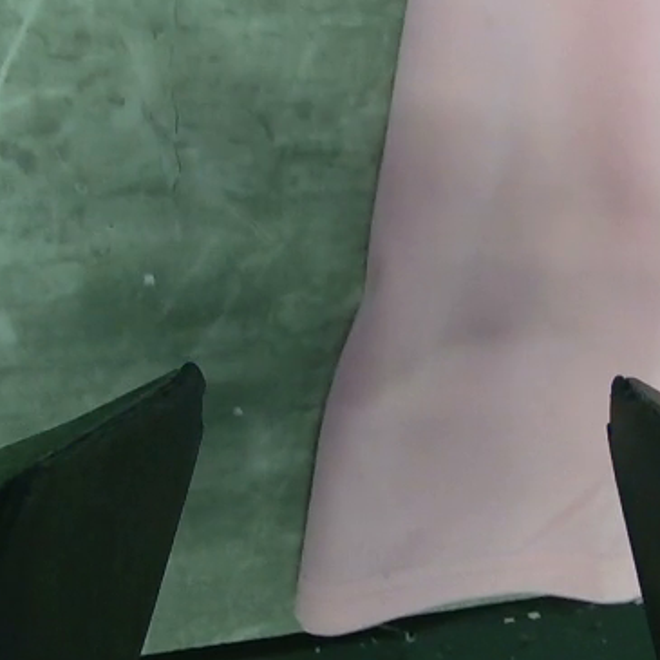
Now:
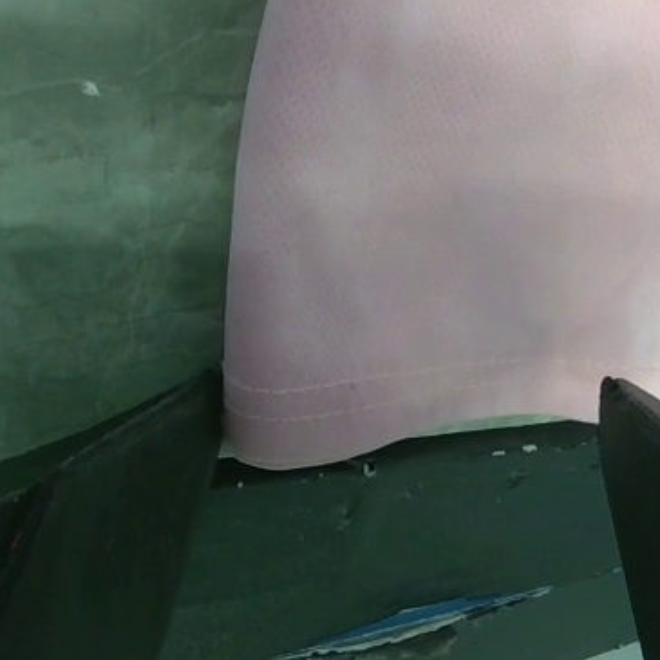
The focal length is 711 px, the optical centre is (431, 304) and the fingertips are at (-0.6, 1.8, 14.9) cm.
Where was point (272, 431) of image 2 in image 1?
[330, 610]
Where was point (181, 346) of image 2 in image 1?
[281, 556]
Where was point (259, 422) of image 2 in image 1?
[321, 604]
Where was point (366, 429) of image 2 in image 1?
[397, 605]
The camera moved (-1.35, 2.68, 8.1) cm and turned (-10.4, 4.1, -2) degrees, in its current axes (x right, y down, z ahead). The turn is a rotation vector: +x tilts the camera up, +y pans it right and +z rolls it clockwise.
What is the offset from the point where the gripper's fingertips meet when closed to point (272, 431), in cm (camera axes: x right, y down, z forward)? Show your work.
Same point in image 1: (330, 610)
Lens distortion: too large to triangulate
Depth by eye ~ 15.2 cm
Right of the camera = (x - centre x) * depth / focal length = (272 - 431) * 15.2 / 711 = -3.4 cm
Down from the camera = (y - centre y) * depth / focal length = (431 - 304) * 15.2 / 711 = 2.7 cm
Offset = (right, down, depth) - fingertips = (-3.4, 2.7, 15.2) - (-0.6, 1.8, 14.9) = (-2.8, 0.9, 0.3) cm
Between the fingers? maybe
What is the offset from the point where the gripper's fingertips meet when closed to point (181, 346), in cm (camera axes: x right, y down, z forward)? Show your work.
Same point in image 1: (281, 556)
Lens distortion: small
Without the rotation = (281, 556) rotated by (10.4, -4.1, 2) degrees = (229, 415)
Parallax in y = 415 - 346 = 69 px
Pixels from centre = 415 - 304 = 111 px
Depth = (focal length * move down - pixels from centre * move ahead) / parallax = (711 * 2.68 - 111 * 8.1) / 69 = (1905.48 - 899.1) / 69 = 1006.38 / 69 = 14.6 cm
Right of the camera = (x - centre x) * depth / focal length = (181 - 431) * 14.6 / 711 = -5.1 cm
Down from the camera = (y - centre y) * depth / focal length = (346 - 304) * 14.6 / 711 = 0.9 cm
Offset = (right, down, depth) - fingertips = (-5.1, 0.9, 14.6) - (-0.6, 1.8, 14.9) = (-4.5, -0.9, -0.3) cm
Between the fingers? maybe
